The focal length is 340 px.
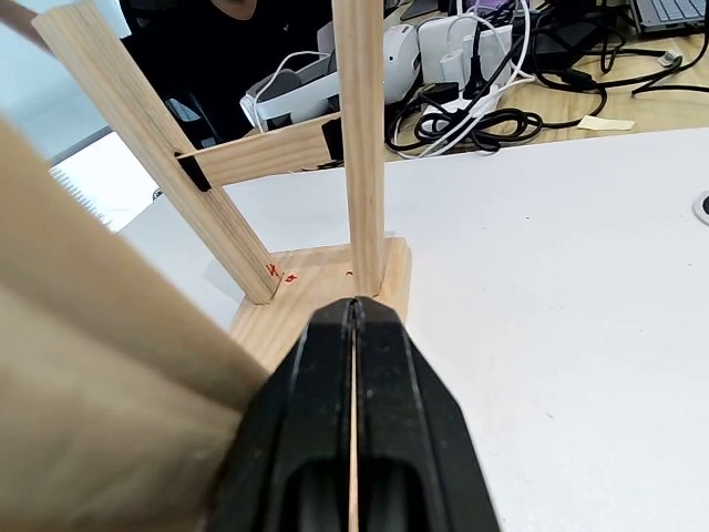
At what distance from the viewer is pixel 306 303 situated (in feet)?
0.83

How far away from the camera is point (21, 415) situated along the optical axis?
4.8 centimetres

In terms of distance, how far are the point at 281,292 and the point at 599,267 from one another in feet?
0.76

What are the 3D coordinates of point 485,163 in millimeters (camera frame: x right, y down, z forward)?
(143, -134, 366)

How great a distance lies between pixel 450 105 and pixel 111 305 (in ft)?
1.64

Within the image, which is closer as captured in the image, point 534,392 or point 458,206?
point 534,392

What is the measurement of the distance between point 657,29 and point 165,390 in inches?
29.36

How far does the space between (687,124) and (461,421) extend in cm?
44.2

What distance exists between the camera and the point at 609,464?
15.6 cm

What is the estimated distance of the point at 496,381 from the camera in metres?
0.20

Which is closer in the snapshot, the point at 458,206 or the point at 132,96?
the point at 132,96

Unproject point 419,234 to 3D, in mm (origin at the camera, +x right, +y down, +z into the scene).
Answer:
(61, -49, 316)

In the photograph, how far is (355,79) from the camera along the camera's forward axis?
0.16m

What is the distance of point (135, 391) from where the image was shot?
62mm

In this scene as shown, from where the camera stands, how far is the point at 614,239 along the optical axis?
9.62 inches

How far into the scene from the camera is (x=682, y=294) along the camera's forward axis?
20.1 cm

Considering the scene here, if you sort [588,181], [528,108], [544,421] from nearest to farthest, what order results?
1. [544,421]
2. [588,181]
3. [528,108]

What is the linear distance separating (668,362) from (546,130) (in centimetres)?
31.3

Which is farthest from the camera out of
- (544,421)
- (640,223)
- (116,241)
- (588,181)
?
(588,181)

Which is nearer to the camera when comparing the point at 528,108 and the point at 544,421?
the point at 544,421

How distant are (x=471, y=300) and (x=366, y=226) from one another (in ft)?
0.33

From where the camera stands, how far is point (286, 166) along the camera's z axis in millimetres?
209

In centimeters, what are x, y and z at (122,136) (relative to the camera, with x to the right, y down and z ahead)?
(-13.6, -8.8, 19.8)
